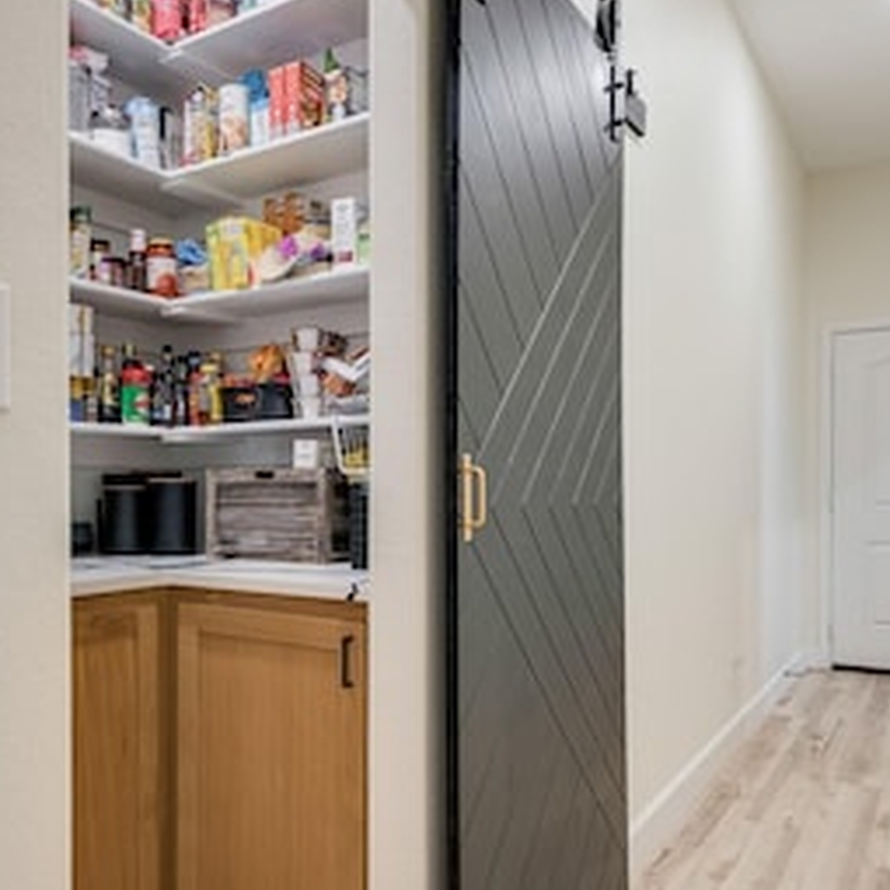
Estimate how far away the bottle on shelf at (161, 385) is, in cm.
252.8
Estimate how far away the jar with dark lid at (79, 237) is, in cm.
223.6
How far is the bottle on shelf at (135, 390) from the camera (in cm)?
246.1
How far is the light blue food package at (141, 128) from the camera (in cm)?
236.5
